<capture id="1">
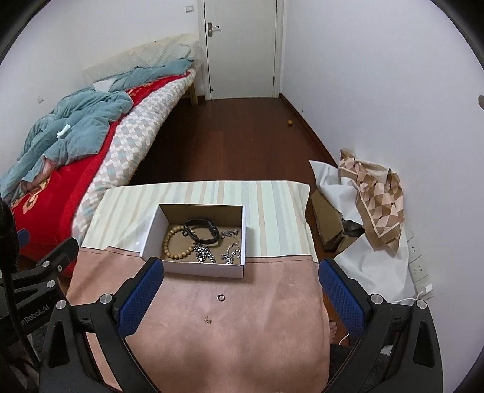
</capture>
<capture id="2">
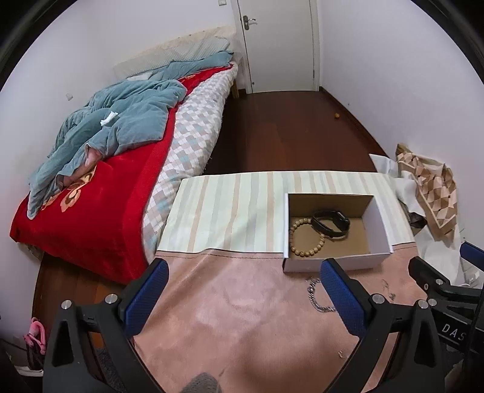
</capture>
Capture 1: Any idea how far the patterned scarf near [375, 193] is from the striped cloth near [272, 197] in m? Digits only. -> 0.511
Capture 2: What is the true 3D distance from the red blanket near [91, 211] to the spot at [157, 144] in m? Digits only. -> 0.296
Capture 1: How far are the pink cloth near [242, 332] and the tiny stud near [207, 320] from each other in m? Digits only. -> 0.063
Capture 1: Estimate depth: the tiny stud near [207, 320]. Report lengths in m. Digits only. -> 0.280
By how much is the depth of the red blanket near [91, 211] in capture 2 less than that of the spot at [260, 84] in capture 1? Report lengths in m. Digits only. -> 1.564
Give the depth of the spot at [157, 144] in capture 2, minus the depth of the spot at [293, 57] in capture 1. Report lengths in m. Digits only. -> -0.835
